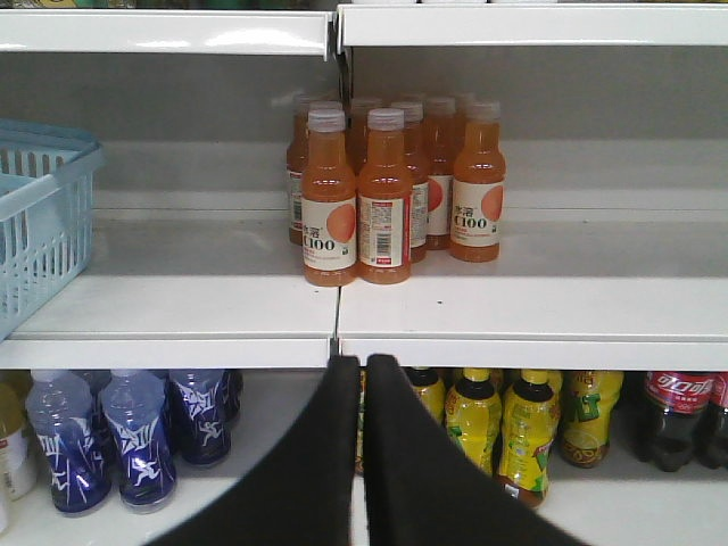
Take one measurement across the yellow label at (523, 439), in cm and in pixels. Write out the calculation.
Physical span ≈ 5.5 cm
Endpoints: (503, 436), (550, 443)
Span in pixels = √((550 - 503)² + (443 - 436)²) = 48 px
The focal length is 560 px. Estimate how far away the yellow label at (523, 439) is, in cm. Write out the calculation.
Depth = focal length · physical span / span in pixels = 560 · 5.5 / 48 = 64.2 cm
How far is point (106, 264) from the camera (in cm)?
71.5
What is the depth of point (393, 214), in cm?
62.8
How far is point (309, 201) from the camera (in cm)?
62.3
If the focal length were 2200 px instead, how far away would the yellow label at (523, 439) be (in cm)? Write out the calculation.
Depth = focal length · physical span / span in pixels = 2200 · 5.5 / 48 = 252.1 cm
